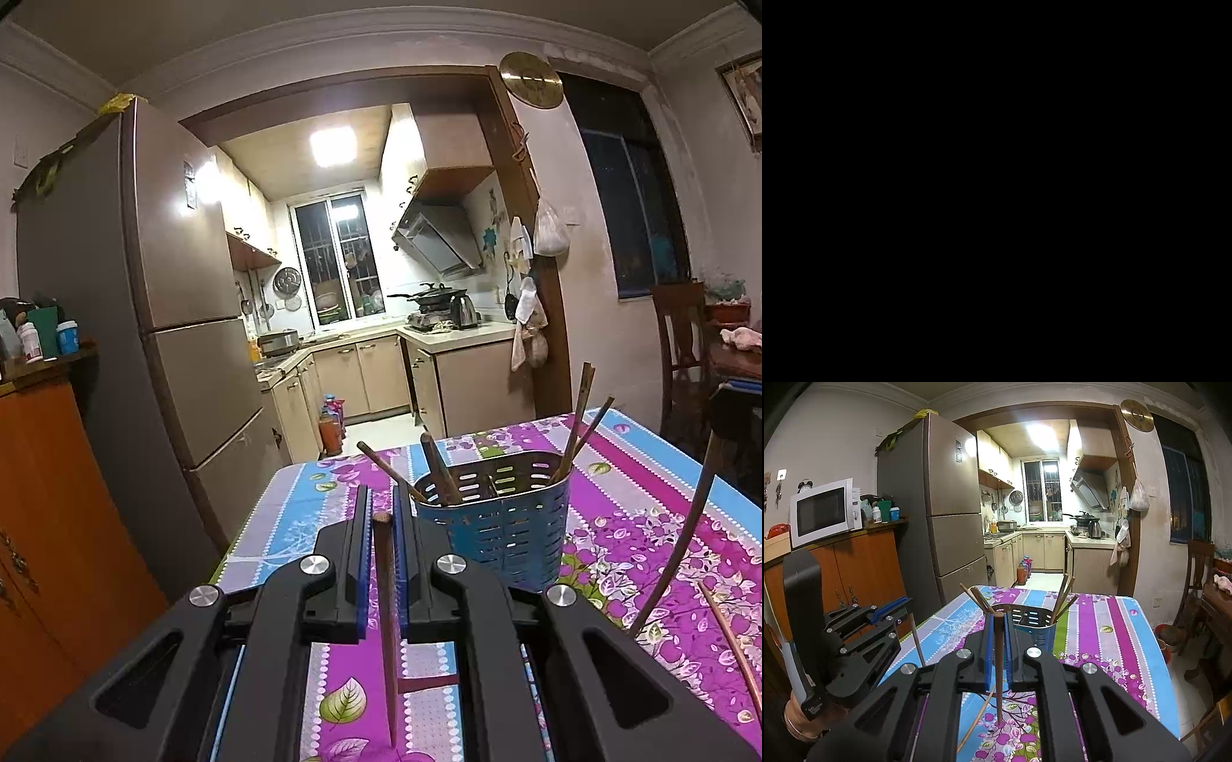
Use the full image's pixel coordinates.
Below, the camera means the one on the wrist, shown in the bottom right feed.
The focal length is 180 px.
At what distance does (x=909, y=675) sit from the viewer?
0.061 metres

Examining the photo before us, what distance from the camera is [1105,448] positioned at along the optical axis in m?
1.164

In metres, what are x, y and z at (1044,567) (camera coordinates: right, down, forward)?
(0.837, -0.149, 3.240)

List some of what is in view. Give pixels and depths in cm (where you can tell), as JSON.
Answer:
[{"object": "glossy tablecloth", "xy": [1109, 630], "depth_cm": 45.8}, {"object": "tall refrigerator", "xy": [950, 505], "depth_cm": 102.4}, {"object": "microwave", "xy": [822, 510]}]

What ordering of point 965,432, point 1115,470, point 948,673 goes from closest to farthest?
point 948,673, point 965,432, point 1115,470

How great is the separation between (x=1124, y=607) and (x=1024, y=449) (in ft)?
10.576

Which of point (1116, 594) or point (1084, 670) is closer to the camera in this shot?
point (1084, 670)

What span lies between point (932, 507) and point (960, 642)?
0.735 meters

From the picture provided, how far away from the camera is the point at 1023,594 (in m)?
0.770

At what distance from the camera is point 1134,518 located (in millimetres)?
1098

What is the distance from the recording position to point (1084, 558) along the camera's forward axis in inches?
62.64

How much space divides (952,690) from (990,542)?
6.531ft

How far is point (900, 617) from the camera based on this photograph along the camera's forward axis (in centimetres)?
16.9

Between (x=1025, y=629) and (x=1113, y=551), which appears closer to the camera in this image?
(x=1025, y=629)

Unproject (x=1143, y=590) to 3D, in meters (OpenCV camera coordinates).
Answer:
(1.297, 0.137, 1.213)

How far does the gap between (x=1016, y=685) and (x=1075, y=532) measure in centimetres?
234.4

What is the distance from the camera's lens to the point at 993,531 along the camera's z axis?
303.2 cm

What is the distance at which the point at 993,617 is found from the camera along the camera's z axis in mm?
119
